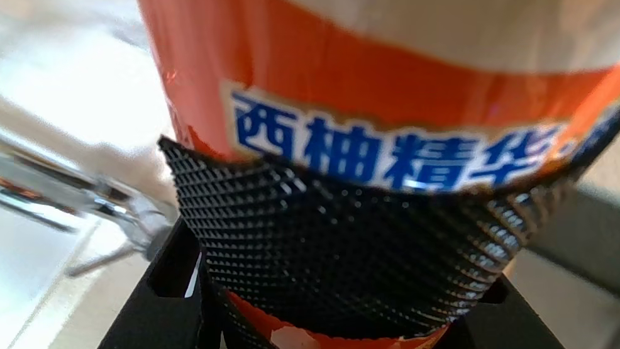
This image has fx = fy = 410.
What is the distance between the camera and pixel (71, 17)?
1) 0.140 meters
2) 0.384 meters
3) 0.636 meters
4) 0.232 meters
2
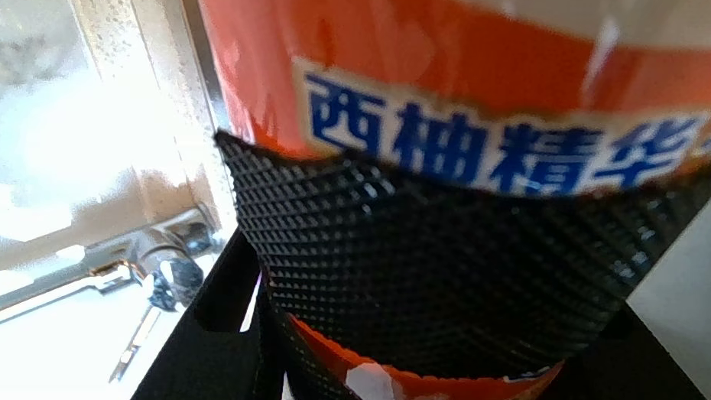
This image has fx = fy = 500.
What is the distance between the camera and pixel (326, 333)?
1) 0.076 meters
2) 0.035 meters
1
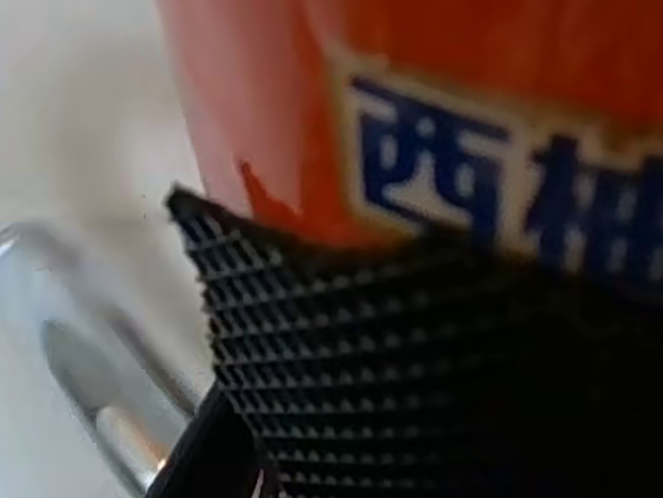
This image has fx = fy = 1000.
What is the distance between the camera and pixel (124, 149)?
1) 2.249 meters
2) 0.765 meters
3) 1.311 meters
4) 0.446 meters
4
